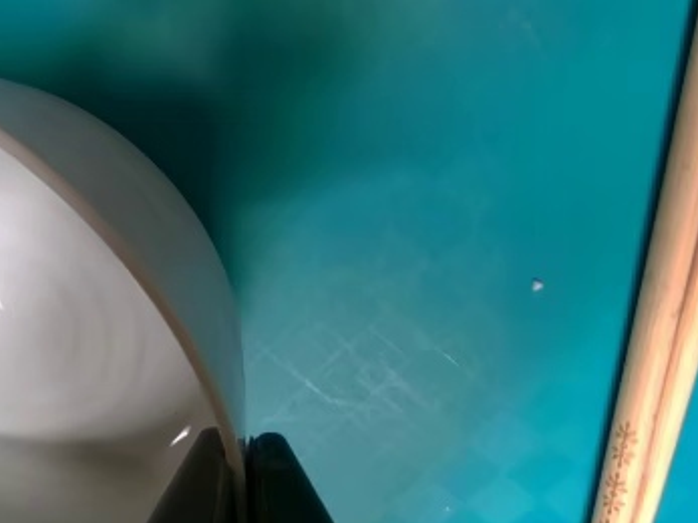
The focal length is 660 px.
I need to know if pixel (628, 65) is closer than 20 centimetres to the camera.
yes
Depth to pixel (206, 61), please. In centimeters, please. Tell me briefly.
Pixel (206, 61) sits about 12.1 centimetres away.
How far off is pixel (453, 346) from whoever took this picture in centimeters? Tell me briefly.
14.8 centimetres.
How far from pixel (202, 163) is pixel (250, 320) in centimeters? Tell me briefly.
About 3.6 centimetres, straight-line.
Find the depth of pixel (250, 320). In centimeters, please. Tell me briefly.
It's roughly 14.2 centimetres from the lens.
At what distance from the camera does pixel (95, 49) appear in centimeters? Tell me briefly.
About 11.7 centimetres from the camera.
